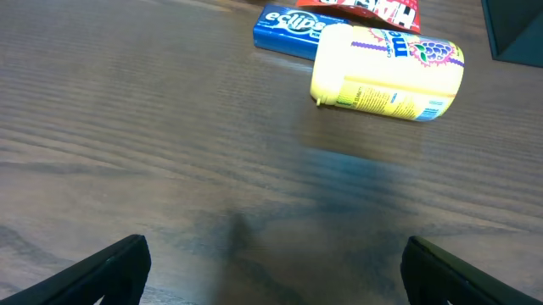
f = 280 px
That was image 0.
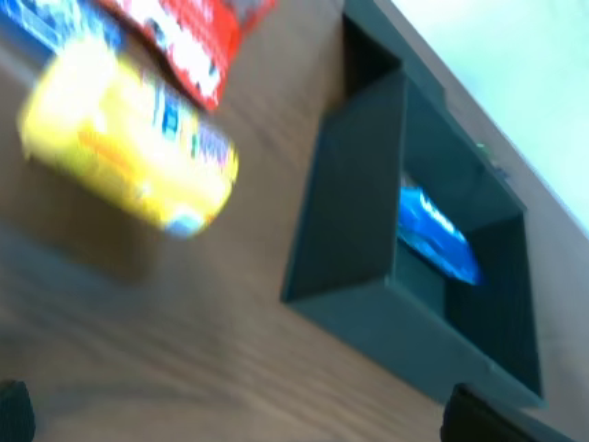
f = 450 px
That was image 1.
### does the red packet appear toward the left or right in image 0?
right

